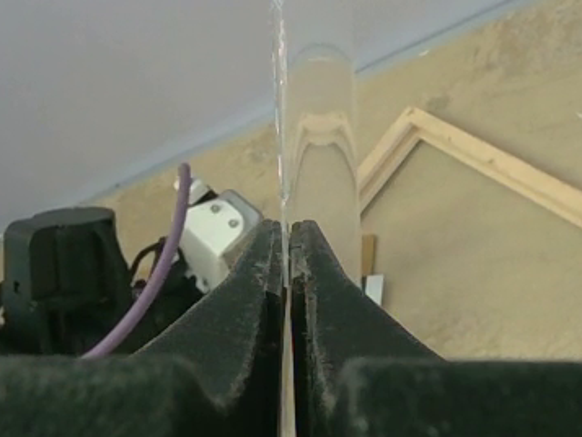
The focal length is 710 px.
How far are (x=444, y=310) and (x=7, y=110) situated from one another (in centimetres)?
55.2

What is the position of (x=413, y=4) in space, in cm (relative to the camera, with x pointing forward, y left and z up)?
(69.1, -12.2, 21.4)

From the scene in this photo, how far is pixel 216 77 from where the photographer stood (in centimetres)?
77.1

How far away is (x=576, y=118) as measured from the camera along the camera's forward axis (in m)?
0.571

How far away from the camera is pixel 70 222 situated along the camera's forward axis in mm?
457

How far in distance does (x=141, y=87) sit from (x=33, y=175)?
9.18 inches

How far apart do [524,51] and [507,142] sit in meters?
0.096

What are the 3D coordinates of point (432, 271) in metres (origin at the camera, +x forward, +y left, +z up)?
(0.584, -0.116, -0.042)

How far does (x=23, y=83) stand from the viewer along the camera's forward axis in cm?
78.1

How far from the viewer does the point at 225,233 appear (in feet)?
1.634

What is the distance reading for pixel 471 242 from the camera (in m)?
0.577

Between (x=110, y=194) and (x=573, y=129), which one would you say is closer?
(x=573, y=129)

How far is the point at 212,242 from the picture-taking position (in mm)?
499

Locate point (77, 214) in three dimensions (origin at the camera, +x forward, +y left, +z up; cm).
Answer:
(47.2, 14.2, 0.3)

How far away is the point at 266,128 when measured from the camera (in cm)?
79.0

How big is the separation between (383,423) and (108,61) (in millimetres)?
768

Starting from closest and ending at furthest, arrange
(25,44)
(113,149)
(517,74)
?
(517,74), (25,44), (113,149)

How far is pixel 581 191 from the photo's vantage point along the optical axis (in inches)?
21.33

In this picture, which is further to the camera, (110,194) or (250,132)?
(110,194)

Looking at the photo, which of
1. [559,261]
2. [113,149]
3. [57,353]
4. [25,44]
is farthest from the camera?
[113,149]

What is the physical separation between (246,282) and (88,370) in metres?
0.071

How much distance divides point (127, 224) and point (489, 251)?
462mm

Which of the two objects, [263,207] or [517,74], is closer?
[517,74]
